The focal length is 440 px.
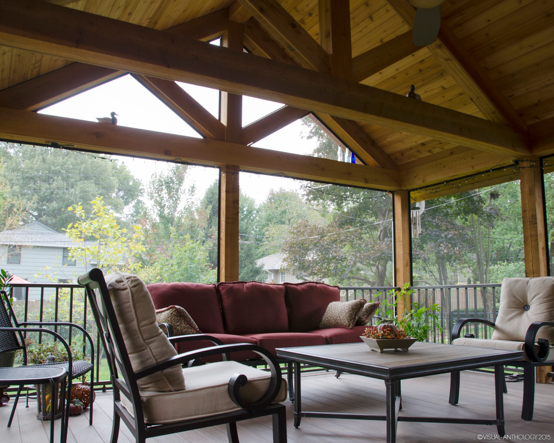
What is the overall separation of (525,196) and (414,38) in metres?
2.64

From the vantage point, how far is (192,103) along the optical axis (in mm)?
5230

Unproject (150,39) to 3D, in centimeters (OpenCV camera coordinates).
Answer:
(-86, -124, 301)

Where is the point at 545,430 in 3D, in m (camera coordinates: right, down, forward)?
(1.67, 1.30, 2.76)

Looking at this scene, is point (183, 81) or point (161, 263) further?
point (161, 263)

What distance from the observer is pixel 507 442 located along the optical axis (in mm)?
2523

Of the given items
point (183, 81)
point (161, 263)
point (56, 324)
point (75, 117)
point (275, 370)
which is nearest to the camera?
point (275, 370)

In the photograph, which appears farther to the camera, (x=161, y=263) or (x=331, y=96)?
(x=161, y=263)

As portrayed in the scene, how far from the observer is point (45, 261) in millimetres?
7039

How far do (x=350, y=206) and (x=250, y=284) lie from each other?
17.8ft

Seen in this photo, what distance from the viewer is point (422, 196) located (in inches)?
258

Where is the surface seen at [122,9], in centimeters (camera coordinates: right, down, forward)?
(-148, -204, 425)

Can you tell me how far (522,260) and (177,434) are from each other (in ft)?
15.6

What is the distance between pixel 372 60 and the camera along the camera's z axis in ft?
14.4

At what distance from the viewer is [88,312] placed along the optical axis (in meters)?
8.16

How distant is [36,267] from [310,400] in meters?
5.32

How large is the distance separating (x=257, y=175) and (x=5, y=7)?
3422 millimetres

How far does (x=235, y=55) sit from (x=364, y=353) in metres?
2.33

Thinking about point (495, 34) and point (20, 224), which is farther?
point (20, 224)

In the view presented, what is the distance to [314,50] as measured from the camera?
3.88m

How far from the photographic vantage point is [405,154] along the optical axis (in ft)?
21.2

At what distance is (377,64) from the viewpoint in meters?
4.43

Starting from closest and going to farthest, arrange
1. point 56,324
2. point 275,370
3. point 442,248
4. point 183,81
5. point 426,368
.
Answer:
point 275,370 → point 426,368 → point 56,324 → point 183,81 → point 442,248
